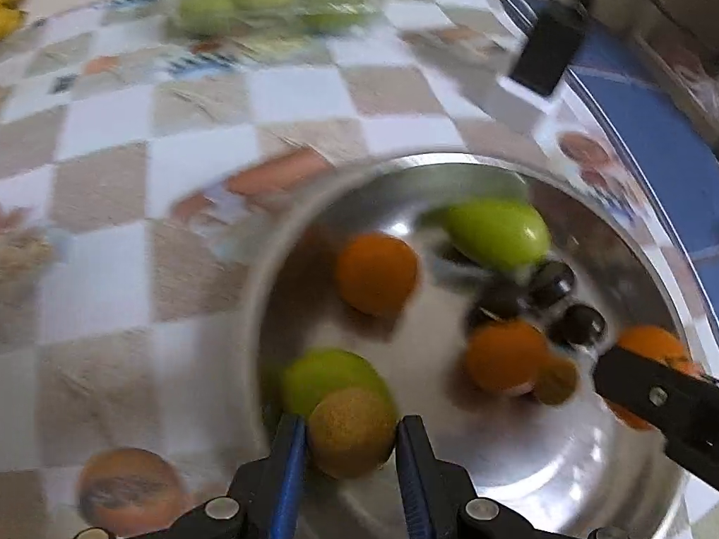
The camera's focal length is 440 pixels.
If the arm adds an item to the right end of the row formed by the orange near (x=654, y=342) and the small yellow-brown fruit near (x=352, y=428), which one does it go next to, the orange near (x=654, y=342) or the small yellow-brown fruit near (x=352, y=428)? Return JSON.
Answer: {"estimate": "the orange"}
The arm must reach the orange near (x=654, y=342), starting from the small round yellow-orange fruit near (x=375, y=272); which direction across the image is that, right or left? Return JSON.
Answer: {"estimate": "right"}
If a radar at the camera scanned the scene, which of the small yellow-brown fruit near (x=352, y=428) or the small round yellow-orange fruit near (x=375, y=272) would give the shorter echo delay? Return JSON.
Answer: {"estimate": "the small yellow-brown fruit"}
